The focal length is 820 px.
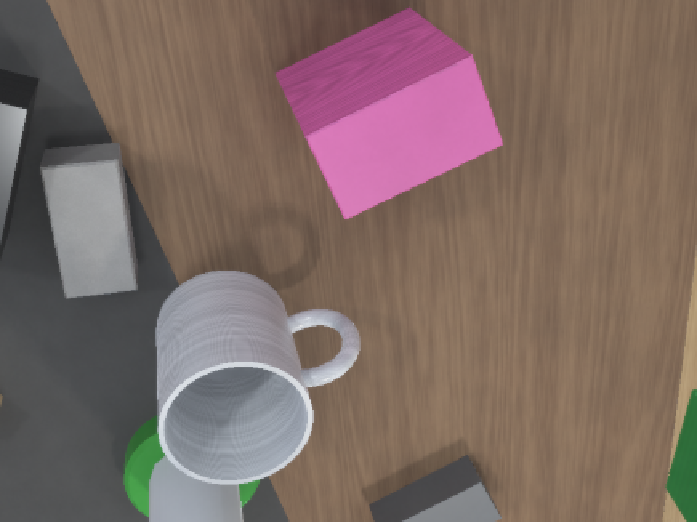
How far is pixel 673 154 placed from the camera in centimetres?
52.2

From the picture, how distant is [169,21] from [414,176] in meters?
0.154

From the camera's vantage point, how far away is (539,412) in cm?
60.6

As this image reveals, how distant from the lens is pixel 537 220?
52.5 centimetres

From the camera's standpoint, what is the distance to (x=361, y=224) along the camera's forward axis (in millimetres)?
499

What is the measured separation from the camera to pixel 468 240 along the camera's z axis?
1.710 feet

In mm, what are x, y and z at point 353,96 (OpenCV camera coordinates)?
(2, -75, 371)

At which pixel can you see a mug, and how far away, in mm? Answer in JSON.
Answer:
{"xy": [237, 402], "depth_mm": 509}

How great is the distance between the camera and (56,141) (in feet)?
1.418

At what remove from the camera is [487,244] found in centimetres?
52.6

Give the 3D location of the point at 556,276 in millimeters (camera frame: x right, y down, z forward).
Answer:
(136, 9, 550)

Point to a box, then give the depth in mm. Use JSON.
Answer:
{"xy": [390, 109], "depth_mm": 359}

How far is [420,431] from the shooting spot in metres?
0.592
